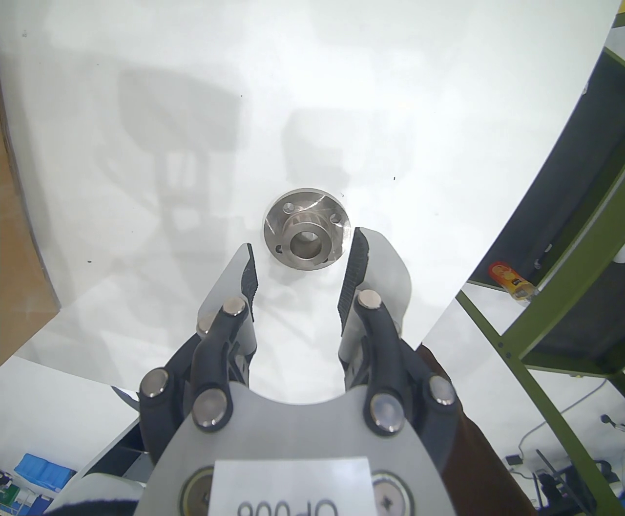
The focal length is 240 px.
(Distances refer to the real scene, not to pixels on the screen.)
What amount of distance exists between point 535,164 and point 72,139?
0.279m

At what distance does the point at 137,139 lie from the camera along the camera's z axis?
0.135m

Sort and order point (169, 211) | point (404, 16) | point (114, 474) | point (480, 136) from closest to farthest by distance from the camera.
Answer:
point (404, 16), point (480, 136), point (169, 211), point (114, 474)

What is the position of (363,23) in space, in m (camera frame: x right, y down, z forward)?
(0.029, -0.107, 0.102)

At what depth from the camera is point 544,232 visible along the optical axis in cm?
66.7

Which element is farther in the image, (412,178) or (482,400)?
(482,400)

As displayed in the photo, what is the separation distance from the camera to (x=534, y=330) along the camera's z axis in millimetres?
407

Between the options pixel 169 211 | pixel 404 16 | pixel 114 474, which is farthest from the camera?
pixel 114 474

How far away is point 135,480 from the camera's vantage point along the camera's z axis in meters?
0.595

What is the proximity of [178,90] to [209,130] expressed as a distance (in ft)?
0.078

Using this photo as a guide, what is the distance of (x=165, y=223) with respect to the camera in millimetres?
162

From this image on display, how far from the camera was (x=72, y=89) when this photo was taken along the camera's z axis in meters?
0.121

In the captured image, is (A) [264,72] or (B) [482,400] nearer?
(A) [264,72]

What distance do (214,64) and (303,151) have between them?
0.062 m

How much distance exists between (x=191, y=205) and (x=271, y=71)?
0.093 m

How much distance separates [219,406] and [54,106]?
0.188m

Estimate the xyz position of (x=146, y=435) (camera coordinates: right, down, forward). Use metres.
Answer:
(-0.041, 0.050, 0.060)

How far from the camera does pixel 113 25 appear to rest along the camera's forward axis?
0.106 meters

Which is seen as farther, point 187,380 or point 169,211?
point 169,211

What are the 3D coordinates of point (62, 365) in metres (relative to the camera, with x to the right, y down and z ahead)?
(-0.289, 0.138, 0.266)

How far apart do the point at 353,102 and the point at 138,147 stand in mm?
127

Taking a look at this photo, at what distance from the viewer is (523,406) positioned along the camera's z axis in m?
1.366

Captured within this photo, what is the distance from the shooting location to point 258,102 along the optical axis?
0.122 metres
